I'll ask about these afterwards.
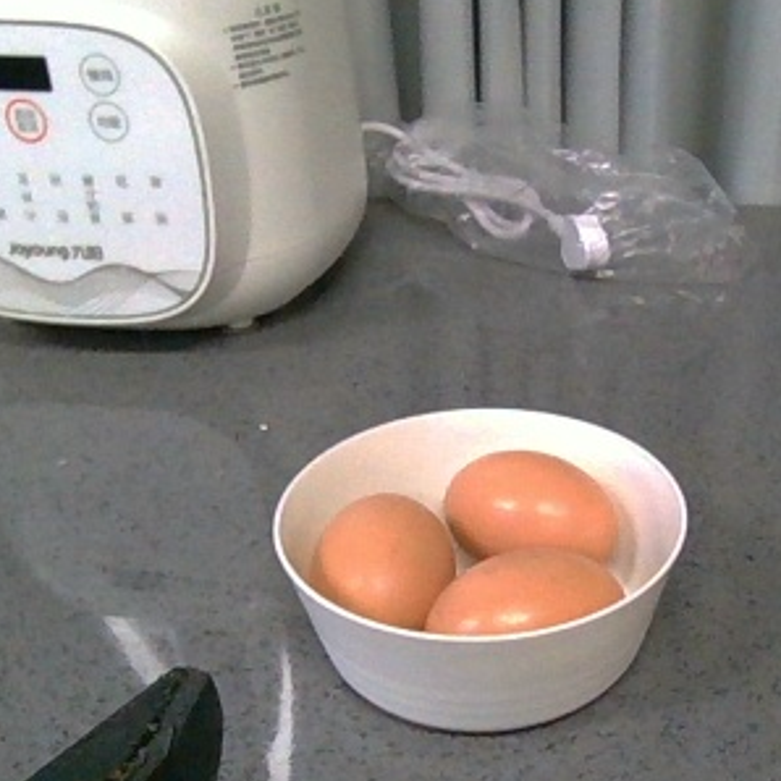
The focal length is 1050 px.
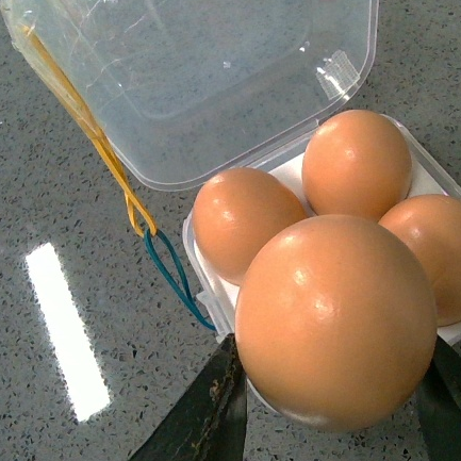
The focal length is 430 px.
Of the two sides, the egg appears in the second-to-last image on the right.
